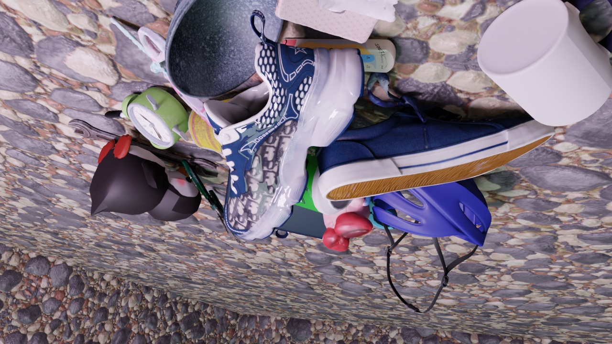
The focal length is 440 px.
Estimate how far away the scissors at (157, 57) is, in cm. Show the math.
Opposite edges: (110, 17), (208, 123)
Physical size parallel to the image plane ≈ 16.2 cm
Size in the image = √((208 - 110)² + (123 - 17)²) = 144 px
Depth = focal length × physical size / size in the image = 440 × 16.2 / 144 = 49.5 cm
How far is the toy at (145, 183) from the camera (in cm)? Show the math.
Opposite edges: (90, 195), (201, 196)
Physical size parallel to the image plane ≈ 19.9 cm
Size in the image = √((201 - 90)² + (196 - 195)²) = 111 px
Depth = focal length × physical size / size in the image = 440 × 19.9 / 111 = 78.9 cm
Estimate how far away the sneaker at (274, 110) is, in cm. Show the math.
Opposite edges: (346, 49), (245, 239)
Physical size parallel to the image plane ≈ 23.6 cm
Size in the image = √((346 - 245)² + (239 - 49)²) = 215 px
Depth = focal length × physical size / size in the image = 440 × 23.6 / 215 = 48.3 cm
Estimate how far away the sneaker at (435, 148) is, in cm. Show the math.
Opposite edges: (319, 171), (554, 130)
Physical size parallel to the image plane ≈ 29.0 cm
Size in the image = √((554 - 319)² + (171 - 130)²) = 239 px
Depth = focal length × physical size / size in the image = 440 × 29.0 / 239 = 53.4 cm
